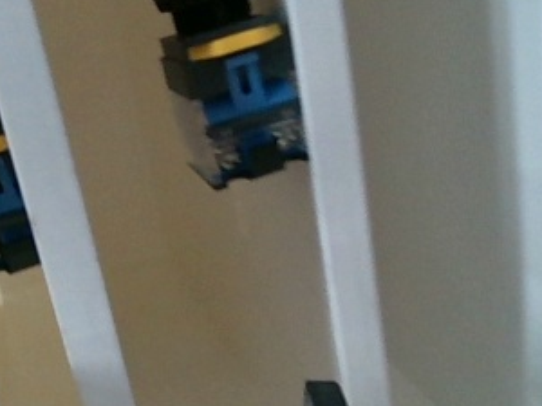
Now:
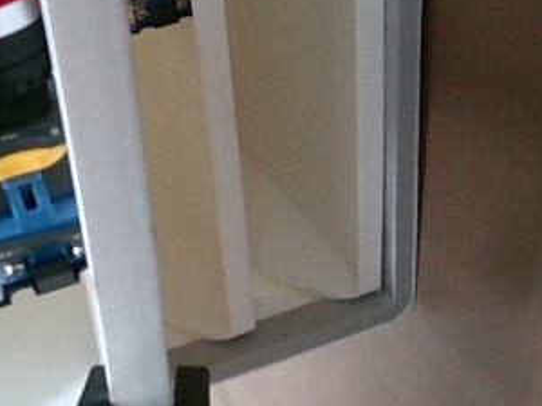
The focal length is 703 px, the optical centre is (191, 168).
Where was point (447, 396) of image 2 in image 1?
out of view
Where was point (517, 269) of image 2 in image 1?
out of view
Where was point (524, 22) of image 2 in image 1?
out of view
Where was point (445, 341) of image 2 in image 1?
out of view
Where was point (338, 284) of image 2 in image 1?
out of view
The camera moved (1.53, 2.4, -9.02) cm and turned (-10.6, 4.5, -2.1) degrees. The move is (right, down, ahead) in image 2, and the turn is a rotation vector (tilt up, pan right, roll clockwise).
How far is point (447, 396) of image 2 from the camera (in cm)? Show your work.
Match in image 1: out of view, so can't triangulate
Estimated depth ≈ 33.3 cm
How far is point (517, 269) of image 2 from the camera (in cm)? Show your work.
Match in image 1: out of view, so can't triangulate
Estimated depth ≈ 26.1 cm
